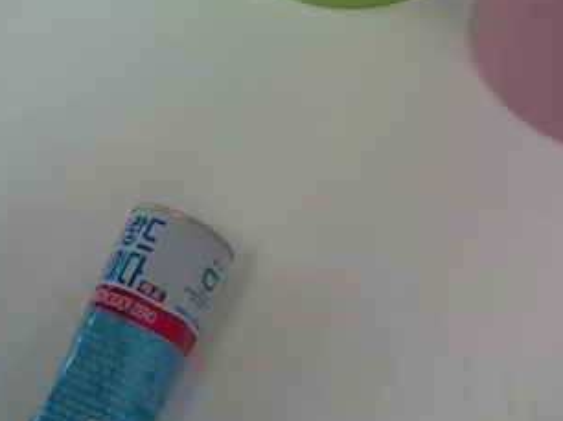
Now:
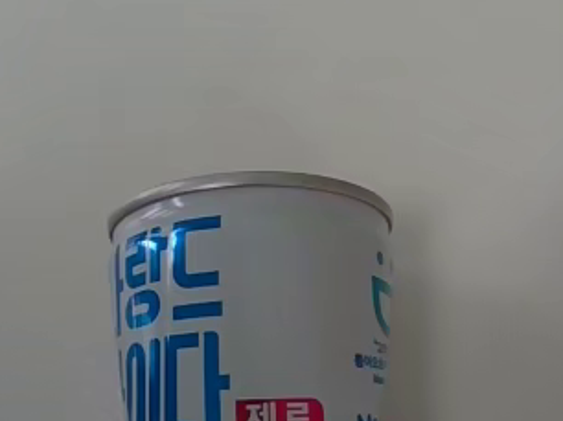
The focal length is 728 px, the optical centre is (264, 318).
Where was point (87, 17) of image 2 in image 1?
[36, 155]
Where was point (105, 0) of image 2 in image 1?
[44, 147]
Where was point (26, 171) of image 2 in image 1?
[13, 223]
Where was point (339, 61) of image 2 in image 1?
[148, 162]
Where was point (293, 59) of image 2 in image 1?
[128, 163]
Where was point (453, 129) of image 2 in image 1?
[196, 184]
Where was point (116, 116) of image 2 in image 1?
[53, 195]
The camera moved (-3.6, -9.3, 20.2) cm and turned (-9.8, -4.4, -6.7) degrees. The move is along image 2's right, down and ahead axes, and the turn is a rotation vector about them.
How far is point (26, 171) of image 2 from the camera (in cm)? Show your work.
Match in image 1: (13, 223)
Lens distortion: small
Corrected for the turn = (13, 223) rotated by (9.8, 4.4, 6.7) degrees = (85, 70)
Shift in y = 70 - 171 = -101 px
Pixels from centre = 70 - 318 = -248 px
Depth = (focal length * move down - pixels from centre * move ahead) / shift = (728 * (-9.3) - (-248) * 20.2) / (-101) = (-6770.4 - (-5009.6)) / (-101) = -1760.8 / (-101) = 17.4 cm
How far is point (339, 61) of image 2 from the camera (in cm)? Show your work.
Match in image 1: (148, 162)
Lens distortion: small
Corrected for the turn = (148, 162) rotated by (9.8, 4.4, 6.7) degrees = (227, 18)
Shift in x = 227 - 339 = -112 px
Pixels from centre = 227 - 264 = -37 px
Depth = (focal length * move right - pixels from centre * move ahead) / shift = (728 * (-3.6) - (-37) * 20.2) / (-112) = (-2620.8 - (-747.4)) / (-112) = -1873.4 / (-112) = 16.7 cm
